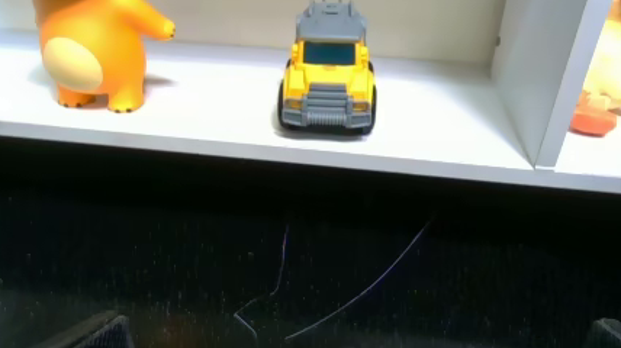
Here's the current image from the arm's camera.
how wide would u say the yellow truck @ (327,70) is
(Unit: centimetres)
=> 5.3
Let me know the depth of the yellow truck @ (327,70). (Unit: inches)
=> 11.4
